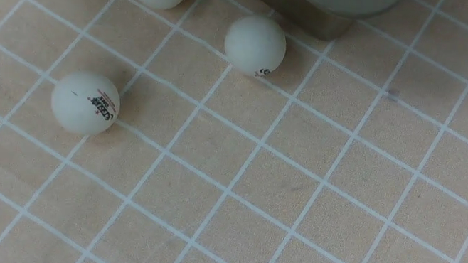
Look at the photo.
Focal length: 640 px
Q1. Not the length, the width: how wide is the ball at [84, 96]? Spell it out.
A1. four centimetres

